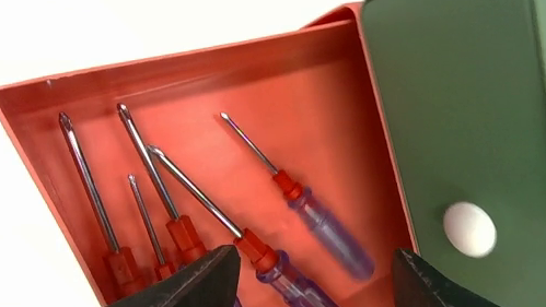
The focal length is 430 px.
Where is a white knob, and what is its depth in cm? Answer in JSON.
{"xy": [469, 231], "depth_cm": 15.8}
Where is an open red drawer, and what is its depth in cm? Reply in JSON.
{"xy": [314, 70], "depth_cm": 24.1}
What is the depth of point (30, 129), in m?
0.16
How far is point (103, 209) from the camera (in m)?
0.18
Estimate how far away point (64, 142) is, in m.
0.17
